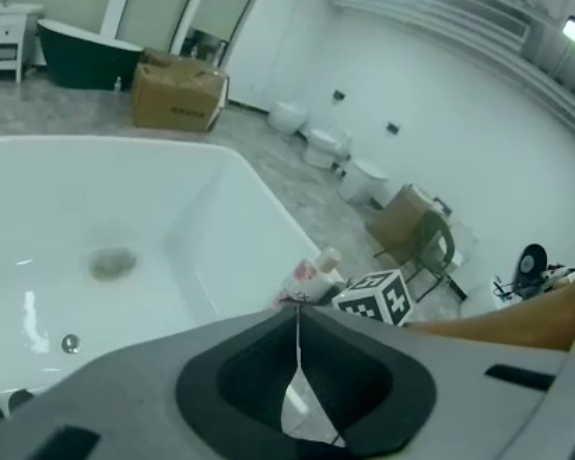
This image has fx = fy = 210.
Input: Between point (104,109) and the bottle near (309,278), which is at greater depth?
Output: My answer is point (104,109).
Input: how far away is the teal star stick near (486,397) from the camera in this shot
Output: There isn't a teal star stick in this view.
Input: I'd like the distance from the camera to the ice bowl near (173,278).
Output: The camera can't see the ice bowl from here.
